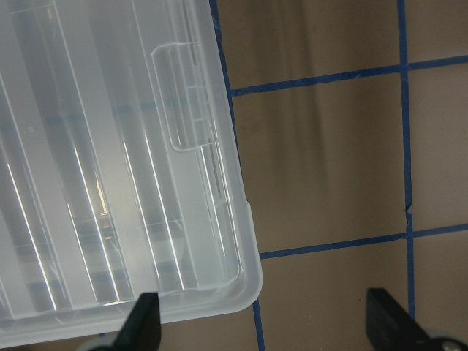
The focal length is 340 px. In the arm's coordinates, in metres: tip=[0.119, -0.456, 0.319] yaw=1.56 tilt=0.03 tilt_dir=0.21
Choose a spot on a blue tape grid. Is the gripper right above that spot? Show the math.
Blue tape grid: at (404, 67)
Going straight down, the gripper lands at: (248, 217)
Error right in the picture ≈ 0.219 m
Error up in the picture ≈ 0.151 m
Picture right, in the arm's axes = (cos(yaw), sin(yaw)) = (cos(1.56), sin(1.56)) = (0.011, 1.000)
Picture up, in the arm's axes = (-sin(yaw), cos(yaw)) = (-1.000, 0.011)
Move = error right × picture right + error up × picture up = 0.219 × (0.011, 1.000) + 0.151 × (-1.000, 0.011) = (-0.149, 0.221) m
Target = tip + move = (0.119, -0.456) + (-0.149, 0.221) = (-0.030, -0.235) m
Length of the move = √((-0.149)² + 0.221²) = 0.267 m
Lined up (within 0.02 m)? 0.267 ≥ 0.02, so no
